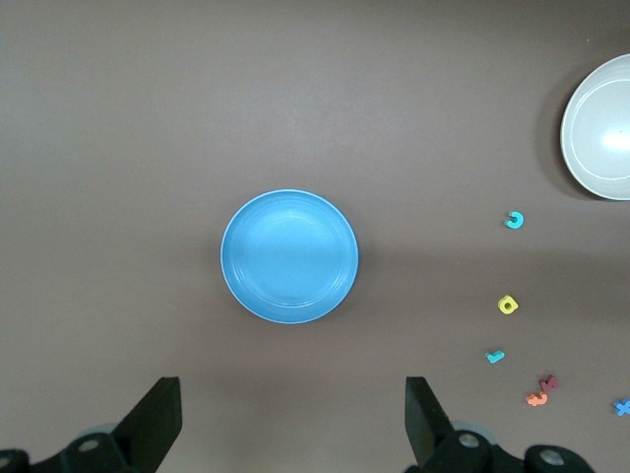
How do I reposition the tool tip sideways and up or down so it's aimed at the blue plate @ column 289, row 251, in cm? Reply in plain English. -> 3.2 centimetres to the left and 1.0 centimetres up in the gripper's own frame.
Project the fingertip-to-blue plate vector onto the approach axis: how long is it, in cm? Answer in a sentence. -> It's 40.7 centimetres.
